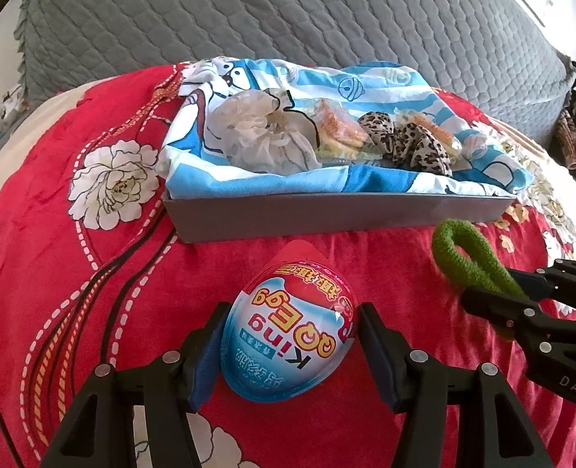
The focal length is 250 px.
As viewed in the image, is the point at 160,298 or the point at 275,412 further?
the point at 160,298

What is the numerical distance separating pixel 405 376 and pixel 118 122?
0.315m

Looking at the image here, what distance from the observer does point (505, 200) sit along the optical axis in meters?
0.170

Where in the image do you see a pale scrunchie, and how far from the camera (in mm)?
(256, 133), 177 mm

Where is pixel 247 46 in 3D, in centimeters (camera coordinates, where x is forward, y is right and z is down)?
(40.3, -8.7, -38.3)

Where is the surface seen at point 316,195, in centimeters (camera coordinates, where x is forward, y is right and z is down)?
(13.4, 1.5, -2.1)

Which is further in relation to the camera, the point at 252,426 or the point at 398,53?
the point at 398,53

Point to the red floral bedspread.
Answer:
(78, 288)

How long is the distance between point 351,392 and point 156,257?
0.445 ft

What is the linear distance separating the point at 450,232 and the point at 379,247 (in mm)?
50

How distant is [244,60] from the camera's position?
0.252 meters

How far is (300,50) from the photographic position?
42.6 centimetres

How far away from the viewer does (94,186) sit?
0.516 ft

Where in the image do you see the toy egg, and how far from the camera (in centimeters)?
(291, 329), 8.2 centimeters

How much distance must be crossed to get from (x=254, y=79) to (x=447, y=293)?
29.3 centimetres

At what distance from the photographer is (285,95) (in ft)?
0.611

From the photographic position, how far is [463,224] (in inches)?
5.45

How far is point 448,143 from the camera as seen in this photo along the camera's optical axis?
194mm

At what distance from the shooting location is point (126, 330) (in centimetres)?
10.8
